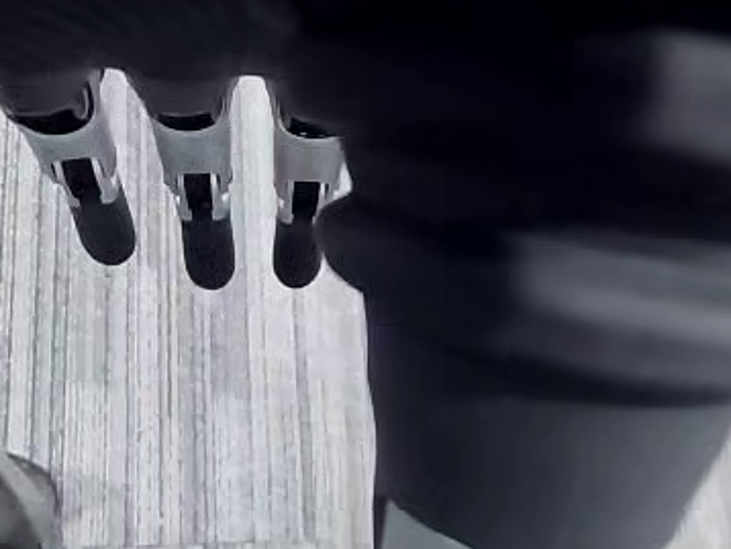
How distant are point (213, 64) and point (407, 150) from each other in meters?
0.029

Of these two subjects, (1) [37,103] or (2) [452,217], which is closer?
(2) [452,217]

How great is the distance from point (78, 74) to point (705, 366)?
0.091 m

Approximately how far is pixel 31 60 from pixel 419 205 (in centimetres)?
5.4

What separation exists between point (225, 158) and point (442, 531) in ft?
0.333

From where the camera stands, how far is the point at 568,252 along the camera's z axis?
0.206 ft

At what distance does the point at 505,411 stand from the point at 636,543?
0.026 m

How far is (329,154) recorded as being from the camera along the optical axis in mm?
136

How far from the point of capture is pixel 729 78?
54mm

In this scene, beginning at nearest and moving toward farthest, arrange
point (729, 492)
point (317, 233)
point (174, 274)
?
point (317, 233)
point (174, 274)
point (729, 492)

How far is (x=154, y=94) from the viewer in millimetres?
96

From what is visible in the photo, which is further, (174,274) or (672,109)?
(174,274)

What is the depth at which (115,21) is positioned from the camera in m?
0.072

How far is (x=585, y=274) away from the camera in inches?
2.45

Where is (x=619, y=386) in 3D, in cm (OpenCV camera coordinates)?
(2.5, 1.1, 6.2)

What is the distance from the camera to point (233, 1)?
6.6 cm

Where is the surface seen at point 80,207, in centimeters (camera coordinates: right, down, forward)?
(-6.7, -1.6, 14.4)

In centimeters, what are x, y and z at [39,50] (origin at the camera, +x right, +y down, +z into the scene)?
(-4.0, -2.7, 7.8)

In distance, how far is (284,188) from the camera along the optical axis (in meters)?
0.149

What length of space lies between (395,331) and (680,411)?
1.24 inches

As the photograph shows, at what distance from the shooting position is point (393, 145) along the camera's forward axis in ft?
0.212

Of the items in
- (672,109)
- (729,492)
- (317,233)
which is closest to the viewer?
(672,109)
